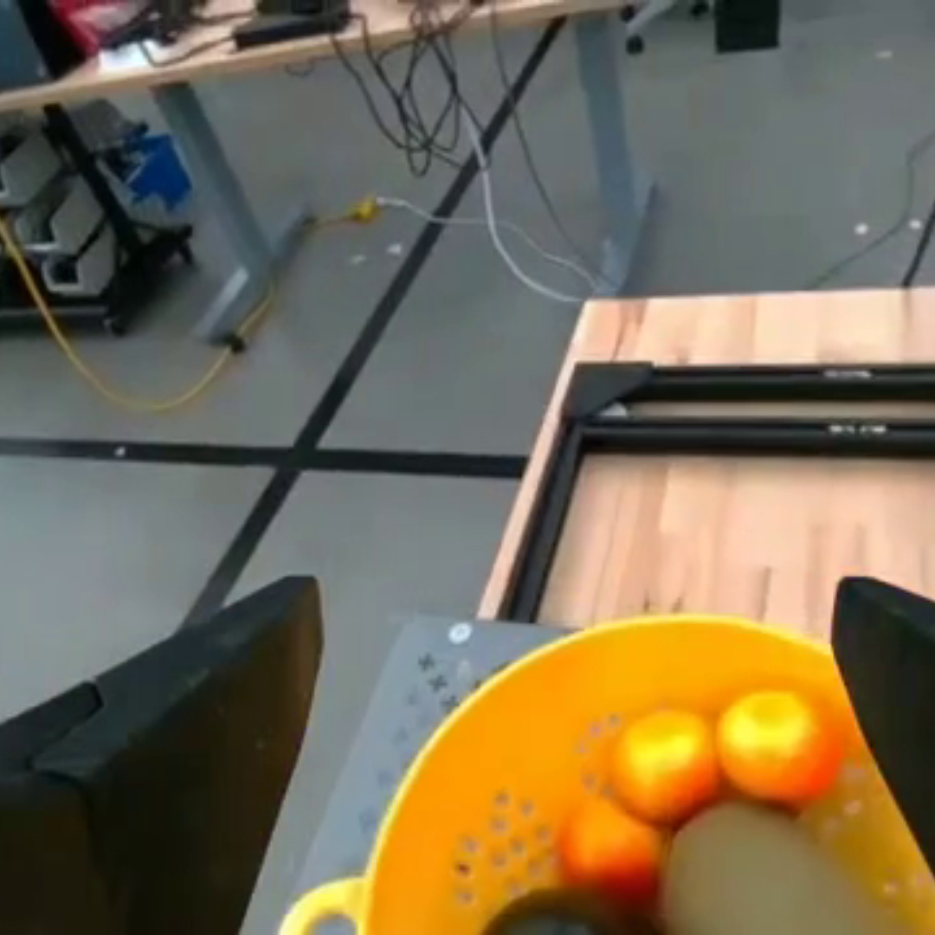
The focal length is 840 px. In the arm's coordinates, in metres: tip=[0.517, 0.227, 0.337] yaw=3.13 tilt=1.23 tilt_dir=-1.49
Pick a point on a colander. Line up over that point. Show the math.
Colander: at (528, 754)
Spot straight below the gripper: below the picture
Error right in the picture ≈ -0.039 m
Error up in the picture ≈ 0.064 m
Picture right, in the arm's axes = (cos(yaw), sin(yaw)) = (cos(3.13), sin(3.13)) = (-1.000, 0.012)
Picture up, in the arm's axes = (-sin(yaw), cos(yaw)) = (-0.012, -1.000)
Move = error right · picture right + error up · picture up = -0.039 · (-1.000, 0.012) + 0.064 · (-0.012, -1.000) = (0.038, -0.064) m
Target = tip + move = (0.517, 0.227) + (0.038, -0.064) = (0.555, 0.163) m
Length of the move = √(0.038² + (-0.064)²) = 0.074 m
Lined up before moving (within 0.02 m)? 0.074 ≥ 0.02, so no
